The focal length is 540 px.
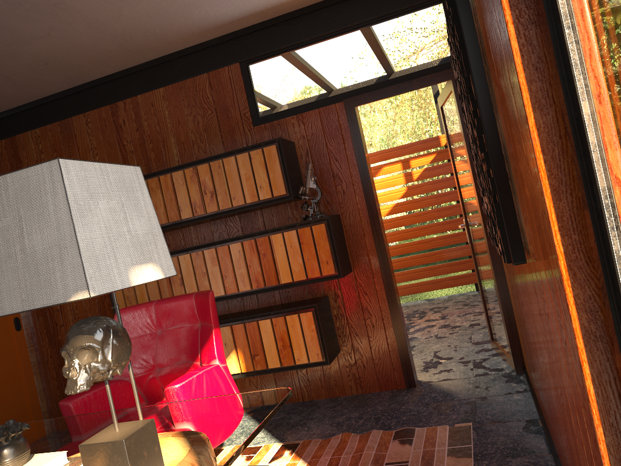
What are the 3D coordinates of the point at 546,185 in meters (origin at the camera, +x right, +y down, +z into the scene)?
(0.45, -0.09, 1.02)

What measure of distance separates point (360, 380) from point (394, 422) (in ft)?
2.08

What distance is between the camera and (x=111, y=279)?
3.52 feet

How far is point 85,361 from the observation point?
1.16 metres

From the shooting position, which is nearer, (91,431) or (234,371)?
(91,431)

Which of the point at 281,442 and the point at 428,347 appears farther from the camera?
the point at 428,347

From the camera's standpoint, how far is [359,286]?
3556mm

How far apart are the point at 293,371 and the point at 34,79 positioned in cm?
270

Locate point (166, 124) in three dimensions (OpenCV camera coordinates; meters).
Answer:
(-1.04, -0.78, 3.87)

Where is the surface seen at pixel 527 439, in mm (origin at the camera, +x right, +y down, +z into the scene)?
(984, 935, 2434)

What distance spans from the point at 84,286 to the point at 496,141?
3.73ft

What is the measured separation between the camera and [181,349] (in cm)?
273

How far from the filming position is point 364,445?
2.73 metres

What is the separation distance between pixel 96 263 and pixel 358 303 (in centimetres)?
266

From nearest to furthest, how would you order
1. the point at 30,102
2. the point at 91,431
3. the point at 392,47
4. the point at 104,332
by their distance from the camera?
the point at 104,332 < the point at 91,431 < the point at 392,47 < the point at 30,102

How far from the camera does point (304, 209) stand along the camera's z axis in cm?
341

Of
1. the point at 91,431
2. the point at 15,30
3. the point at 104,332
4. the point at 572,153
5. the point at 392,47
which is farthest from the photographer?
the point at 392,47

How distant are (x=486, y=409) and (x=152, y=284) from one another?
222 centimetres

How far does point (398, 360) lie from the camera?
351 centimetres

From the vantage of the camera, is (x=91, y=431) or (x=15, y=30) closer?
(x=91, y=431)

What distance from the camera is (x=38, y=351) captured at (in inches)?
169

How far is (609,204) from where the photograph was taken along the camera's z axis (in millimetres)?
890

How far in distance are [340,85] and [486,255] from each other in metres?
1.47
